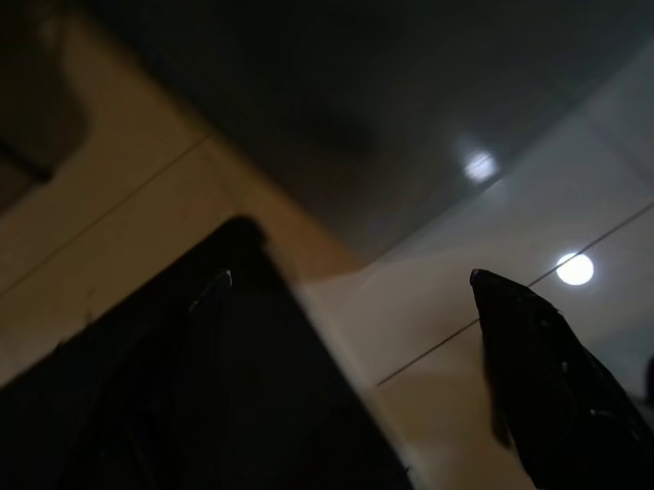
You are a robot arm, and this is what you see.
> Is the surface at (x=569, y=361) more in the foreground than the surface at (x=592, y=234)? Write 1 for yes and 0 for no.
1
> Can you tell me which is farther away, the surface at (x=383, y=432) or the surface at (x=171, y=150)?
The surface at (x=171, y=150)
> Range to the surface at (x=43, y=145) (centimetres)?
Roughly 92.6 centimeters
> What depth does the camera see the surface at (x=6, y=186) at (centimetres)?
Roughly 93.5 centimeters
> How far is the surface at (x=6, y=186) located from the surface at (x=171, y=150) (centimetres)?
Roughly 40.8 centimeters
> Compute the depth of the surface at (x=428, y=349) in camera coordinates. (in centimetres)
Roughly 65.6 centimeters
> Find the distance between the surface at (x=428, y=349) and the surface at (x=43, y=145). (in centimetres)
Roughly 93.0 centimeters
